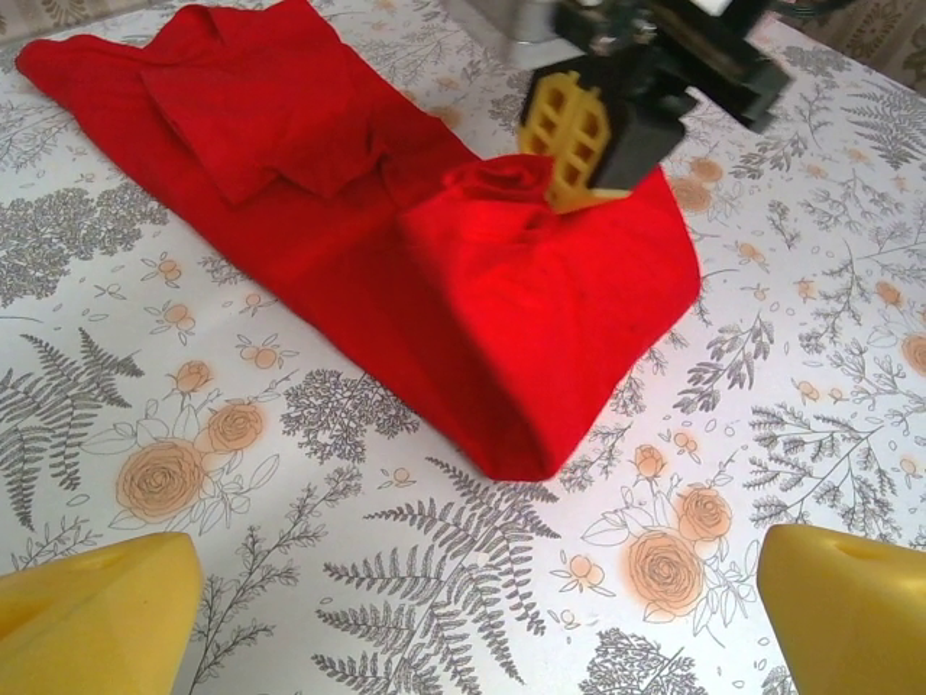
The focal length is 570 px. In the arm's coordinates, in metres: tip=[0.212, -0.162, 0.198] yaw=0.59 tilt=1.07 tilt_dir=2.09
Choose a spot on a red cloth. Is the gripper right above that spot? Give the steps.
Red cloth: pixel (502, 314)
Spot straight below the gripper: (426, 669)
Gap right in the picture ≈ 0.023 m
Gap up in the picture ≈ 0.118 m
Picture right, in the arm's axes = (cos(yaw), sin(yaw)) = (cos(0.59), sin(0.59)) = (0.831, 0.556)
Picture up, in the arm's axes = (-sin(yaw), cos(yaw)) = (-0.556, 0.831)
Move = gap right · picture right + gap up · picture up = 0.023 · (0.831, 0.556) + 0.118 · (-0.556, 0.831) = (-0.046, 0.111) m
Target = tip + move = (0.212, -0.162) + (-0.046, 0.111) = (0.166, -0.051) m
Distance to move = √((-0.046)² + 0.111²) = 0.120 m
Lined up (within 0.02 m)? 0.120 ≥ 0.02, so no
